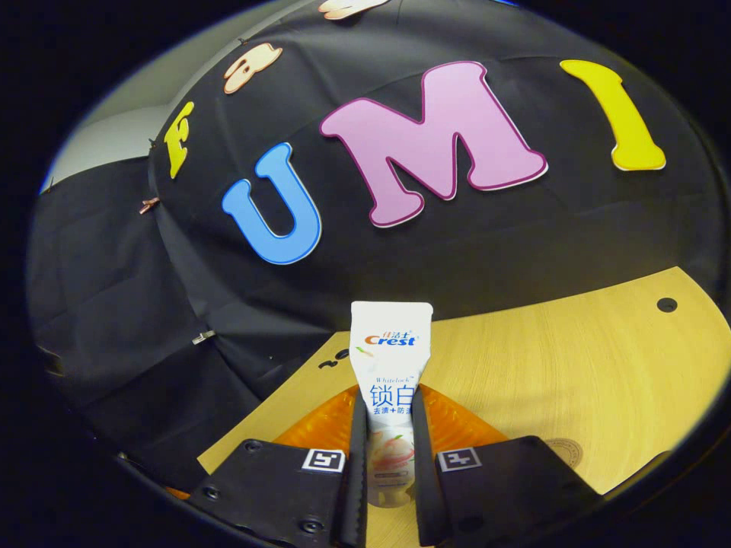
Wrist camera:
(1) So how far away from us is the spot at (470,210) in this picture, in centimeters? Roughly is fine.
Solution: 41 cm
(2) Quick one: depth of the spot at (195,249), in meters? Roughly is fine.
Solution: 0.79 m
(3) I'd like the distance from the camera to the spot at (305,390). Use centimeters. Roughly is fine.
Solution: 54 cm
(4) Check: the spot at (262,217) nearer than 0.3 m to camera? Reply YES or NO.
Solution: NO
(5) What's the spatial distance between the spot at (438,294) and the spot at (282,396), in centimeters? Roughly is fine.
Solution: 50 cm
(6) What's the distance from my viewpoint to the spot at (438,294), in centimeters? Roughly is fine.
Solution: 55 cm
